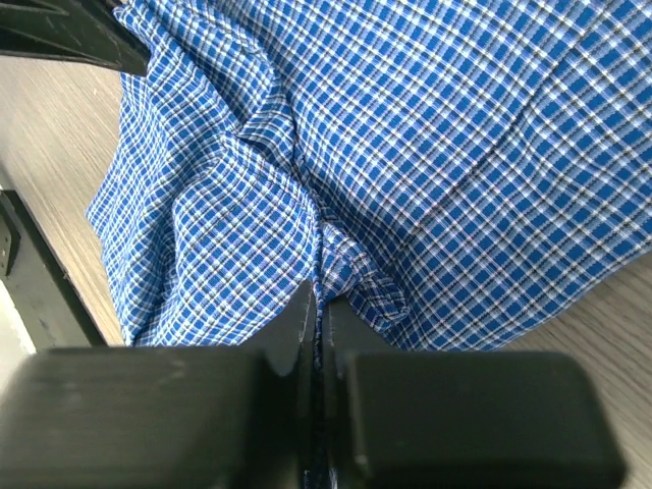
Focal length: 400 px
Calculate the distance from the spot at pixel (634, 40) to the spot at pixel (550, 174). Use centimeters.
4.2 cm

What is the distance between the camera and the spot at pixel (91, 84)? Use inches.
12.5 in

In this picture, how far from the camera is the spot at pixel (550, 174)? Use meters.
0.127 m

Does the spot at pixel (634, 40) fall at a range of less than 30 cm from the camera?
Yes

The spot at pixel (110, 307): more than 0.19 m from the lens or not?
Yes

